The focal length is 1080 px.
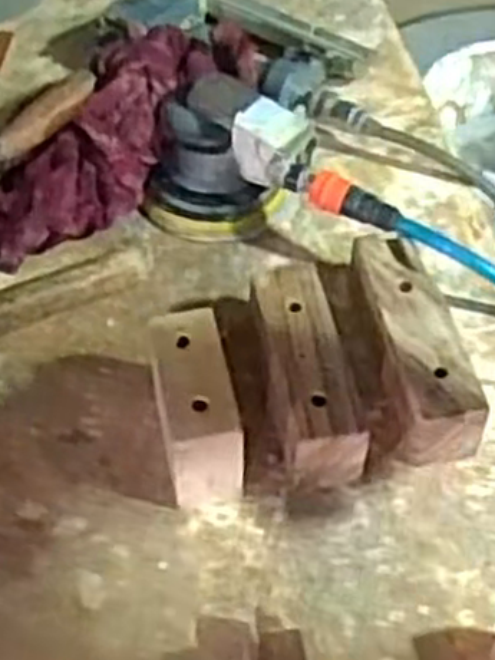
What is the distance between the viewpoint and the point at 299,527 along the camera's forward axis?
64.2cm

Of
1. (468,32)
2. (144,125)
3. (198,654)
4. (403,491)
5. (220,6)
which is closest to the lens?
(198,654)

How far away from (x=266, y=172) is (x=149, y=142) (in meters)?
0.090

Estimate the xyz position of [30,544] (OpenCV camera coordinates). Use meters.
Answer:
(-0.126, 0.125, 0.636)

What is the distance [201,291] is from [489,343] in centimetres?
20.1

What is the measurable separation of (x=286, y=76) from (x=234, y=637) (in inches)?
17.32

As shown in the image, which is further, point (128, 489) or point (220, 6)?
point (220, 6)

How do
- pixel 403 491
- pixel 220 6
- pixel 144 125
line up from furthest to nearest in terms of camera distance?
pixel 220 6 > pixel 144 125 > pixel 403 491

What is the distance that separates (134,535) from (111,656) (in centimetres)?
7.4

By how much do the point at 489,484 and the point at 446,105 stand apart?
3.282 feet

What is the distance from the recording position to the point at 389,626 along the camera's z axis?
604mm

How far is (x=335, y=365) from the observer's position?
0.651 m

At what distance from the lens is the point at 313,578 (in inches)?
24.47

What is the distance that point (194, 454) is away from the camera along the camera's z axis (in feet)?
1.943

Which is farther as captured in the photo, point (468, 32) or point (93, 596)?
point (468, 32)

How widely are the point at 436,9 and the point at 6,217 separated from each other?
1563 mm

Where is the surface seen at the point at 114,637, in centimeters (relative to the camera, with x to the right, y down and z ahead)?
(-7.3, 16.8, 59.6)

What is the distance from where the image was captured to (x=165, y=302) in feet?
2.457

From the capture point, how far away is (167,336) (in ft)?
2.078

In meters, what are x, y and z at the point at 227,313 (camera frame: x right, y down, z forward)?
(-0.014, -0.011, 0.737)

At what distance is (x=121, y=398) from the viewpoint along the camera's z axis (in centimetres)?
69.7

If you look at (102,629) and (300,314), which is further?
(300,314)

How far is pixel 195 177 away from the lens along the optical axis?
76.8 cm
